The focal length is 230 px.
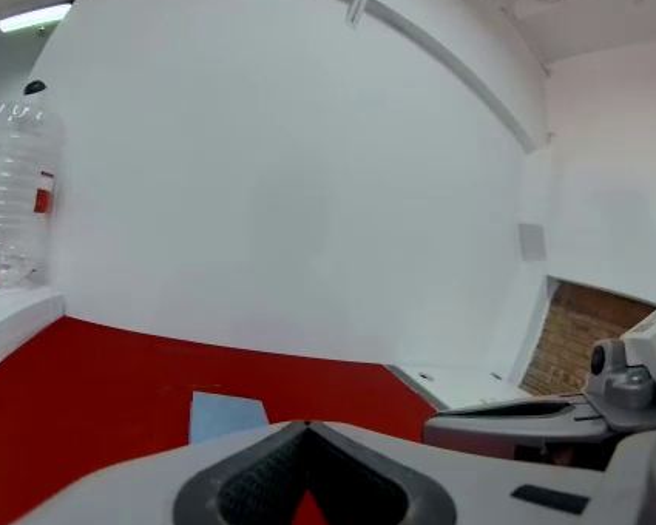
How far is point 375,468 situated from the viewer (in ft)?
0.173

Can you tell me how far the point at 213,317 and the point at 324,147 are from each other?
1.977 feet

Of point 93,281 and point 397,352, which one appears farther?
point 397,352

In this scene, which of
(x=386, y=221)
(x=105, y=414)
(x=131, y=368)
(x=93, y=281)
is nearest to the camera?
(x=105, y=414)

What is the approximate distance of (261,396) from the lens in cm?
44.9

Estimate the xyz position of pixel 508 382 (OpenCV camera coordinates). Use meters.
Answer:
(1.048, 0.621, 1.041)

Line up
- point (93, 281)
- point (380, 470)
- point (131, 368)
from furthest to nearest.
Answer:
point (93, 281)
point (131, 368)
point (380, 470)

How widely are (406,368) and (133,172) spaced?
115.6 centimetres

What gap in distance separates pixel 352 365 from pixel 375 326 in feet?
0.547

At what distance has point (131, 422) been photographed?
244 mm

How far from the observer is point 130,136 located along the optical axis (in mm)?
479

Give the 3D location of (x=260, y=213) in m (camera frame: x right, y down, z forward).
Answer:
(-0.187, -0.140, 0.641)

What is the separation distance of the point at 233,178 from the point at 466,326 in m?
1.179

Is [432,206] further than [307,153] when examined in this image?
Yes

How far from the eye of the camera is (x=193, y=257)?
1.893ft

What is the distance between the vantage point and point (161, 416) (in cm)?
28.6

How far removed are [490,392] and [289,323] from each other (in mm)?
932

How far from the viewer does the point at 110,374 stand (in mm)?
320

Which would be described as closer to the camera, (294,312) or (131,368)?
(131,368)

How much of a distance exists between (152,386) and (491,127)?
63.56 inches

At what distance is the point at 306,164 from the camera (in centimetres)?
68.0

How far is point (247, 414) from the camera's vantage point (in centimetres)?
36.0

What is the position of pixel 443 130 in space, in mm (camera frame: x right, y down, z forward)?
(462, -540, 867)
